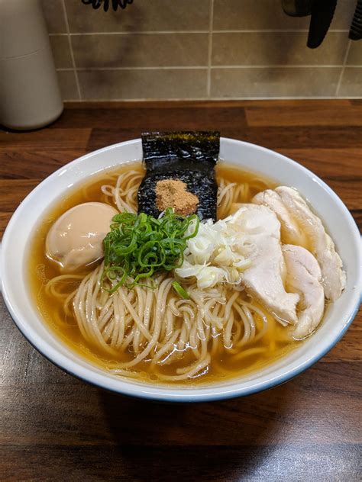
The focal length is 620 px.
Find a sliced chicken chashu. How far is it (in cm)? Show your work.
Pixel: (265, 261)
Endpoints: (250, 204), (283, 323)
Span in pixels = √((283 - 250)² + (323 - 204)²) = 123 px
True span ≈ 7.0 cm
Depth = focal length × true span / span in pixels = 620 × 7.0 / 123 = 35.3 cm
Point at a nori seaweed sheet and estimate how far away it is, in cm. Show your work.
Pixel: (182, 167)
Endpoints: (146, 168), (214, 167)
Span in pixels = √((214 - 146)² + (168 - 167)²) = 68 px
True span ≈ 4.6 cm
Depth = focal length × true span / span in pixels = 620 × 4.6 / 68 = 41.9 cm
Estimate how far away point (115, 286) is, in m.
0.345
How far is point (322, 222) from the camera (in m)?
0.365
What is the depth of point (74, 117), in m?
0.510
